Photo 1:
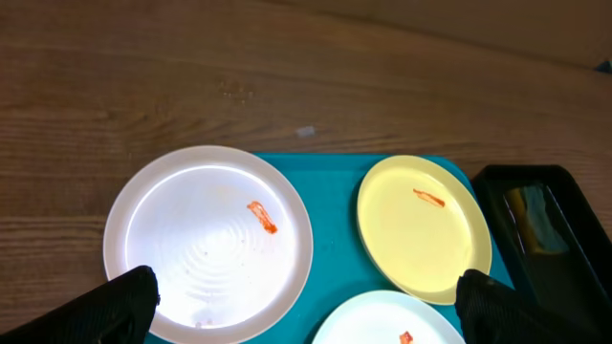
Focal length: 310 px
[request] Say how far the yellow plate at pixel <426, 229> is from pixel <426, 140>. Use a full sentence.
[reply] The distance from the yellow plate at pixel <426, 229> to pixel <426, 140> is 152 millimetres.
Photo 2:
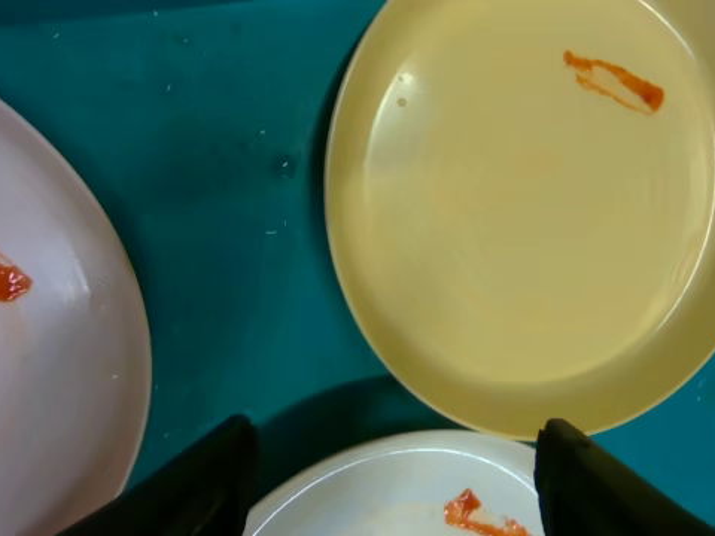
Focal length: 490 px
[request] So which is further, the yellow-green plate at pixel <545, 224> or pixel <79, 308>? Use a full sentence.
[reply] Of the yellow-green plate at pixel <545, 224> and pixel <79, 308>, the more remote from the camera is the yellow-green plate at pixel <545, 224>.
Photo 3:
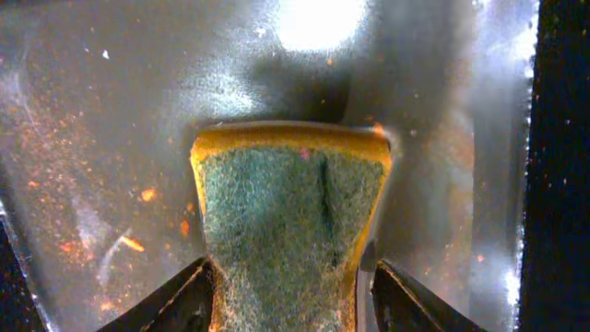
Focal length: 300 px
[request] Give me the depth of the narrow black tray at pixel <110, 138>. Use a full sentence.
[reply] The narrow black tray at pixel <110, 138> sits 95 millimetres from the camera.
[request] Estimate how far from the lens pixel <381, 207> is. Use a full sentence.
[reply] From the viewpoint of this photo, pixel <381, 207> is 99 millimetres away.
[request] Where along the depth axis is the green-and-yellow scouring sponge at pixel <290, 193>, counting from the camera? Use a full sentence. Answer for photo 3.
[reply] The camera depth at the green-and-yellow scouring sponge at pixel <290, 193> is 79 millimetres.
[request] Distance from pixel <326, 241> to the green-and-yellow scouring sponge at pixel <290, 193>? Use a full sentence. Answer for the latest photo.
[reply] The actual distance between the green-and-yellow scouring sponge at pixel <290, 193> and pixel <326, 241> is close to 17 millimetres.
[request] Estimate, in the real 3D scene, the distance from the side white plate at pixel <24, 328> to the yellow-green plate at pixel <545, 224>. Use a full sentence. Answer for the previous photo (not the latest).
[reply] A string stretched from the side white plate at pixel <24, 328> to the yellow-green plate at pixel <545, 224> would measure 182 millimetres.
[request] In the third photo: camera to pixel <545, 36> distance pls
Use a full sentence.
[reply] The picture puts pixel <545, 36> at a depth of 80 millimetres.
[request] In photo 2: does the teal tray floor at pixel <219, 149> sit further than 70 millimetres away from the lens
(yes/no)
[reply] yes
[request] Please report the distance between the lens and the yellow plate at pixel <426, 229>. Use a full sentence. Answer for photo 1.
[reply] Seen from the camera, the yellow plate at pixel <426, 229> lies at a depth of 397 millimetres.
